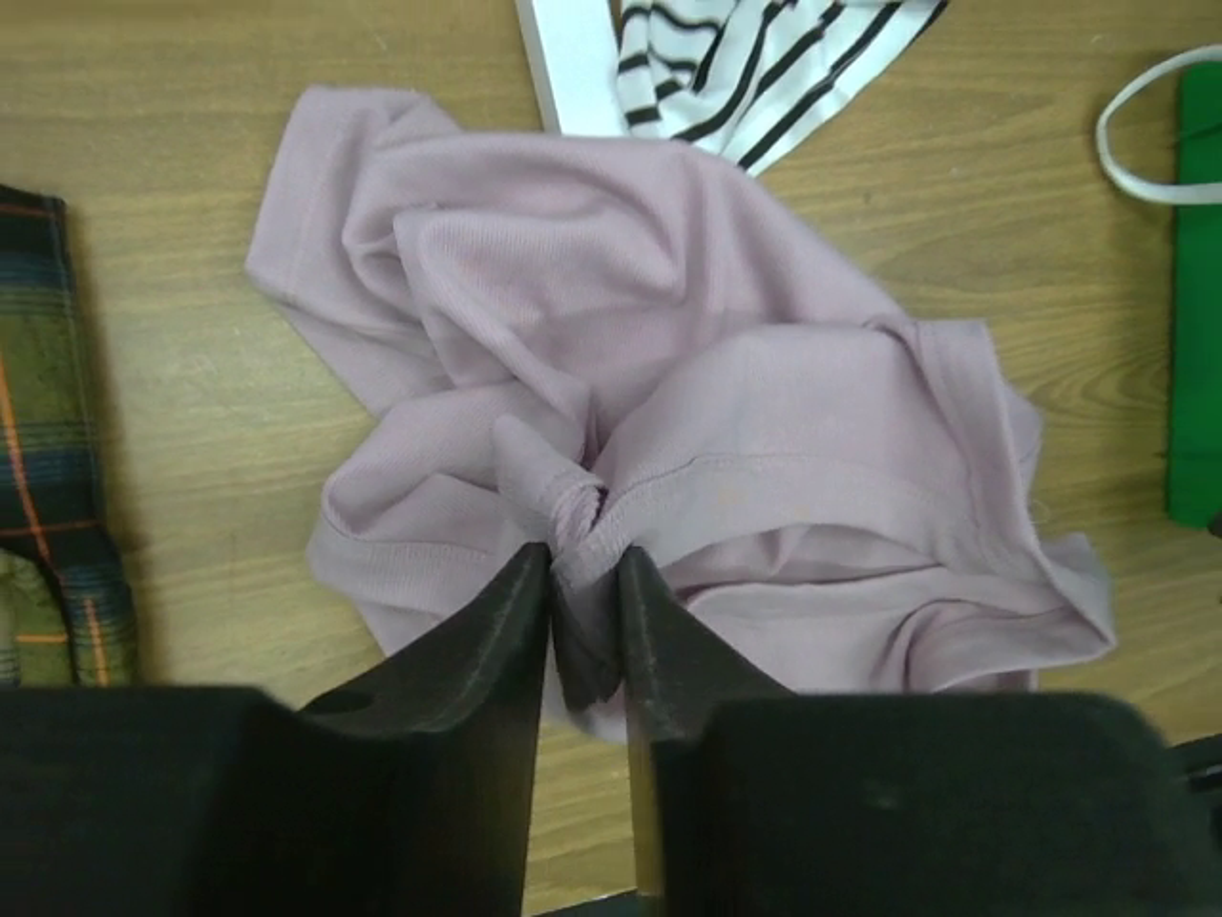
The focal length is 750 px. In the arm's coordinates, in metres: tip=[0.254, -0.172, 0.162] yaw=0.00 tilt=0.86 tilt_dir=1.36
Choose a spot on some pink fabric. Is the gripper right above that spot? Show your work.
Pink fabric: pixel (604, 352)
Spot straight below the gripper: (583, 562)
Gap right in the image ~ 0.032 m
Gap up in the image ~ 0.056 m
Image right, in the arm's axes = (cos(yaw), sin(yaw)) = (cos(0.00), sin(0.00)) = (1.000, 0.000)
Image up, in the arm's axes = (-sin(yaw), cos(yaw)) = (0.000, 1.000)
Move = gap right * image right + gap up * image up = 0.032 * (1.000, 0.000) + 0.056 * (0.000, 1.000) = (0.032, 0.056) m
Target = tip + move = (0.254, -0.172) + (0.032, 0.056) = (0.286, -0.116) m
Distance to move = sqrt(0.032**2 + 0.056**2) = 0.064 m
Lined up (within 0.02 m)? 0.064 >= 0.02, so no
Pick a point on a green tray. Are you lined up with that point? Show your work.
Green tray: pixel (1194, 457)
Spot straight below the gripper: (583, 562)
Gap right in the image ~ 0.320 m
Gap up in the image ~ 0.016 m
Image right, in the arm's axes = (cos(yaw), sin(yaw)) = (cos(0.00), sin(0.00)) = (1.000, 0.000)
Image up, in the arm's axes = (-sin(yaw), cos(yaw)) = (0.000, 1.000)
Move = gap right * image right + gap up * image up = 0.320 * (1.000, 0.000) + 0.016 * (0.000, 1.000) = (0.320, 0.016) m
Target = tip + move = (0.254, -0.172) + (0.320, 0.016) = (0.574, -0.156) m
Distance to move = sqrt(0.320**2 + 0.016**2) = 0.320 m
Lined up (within 0.02 m)? 0.320 >= 0.02, so no
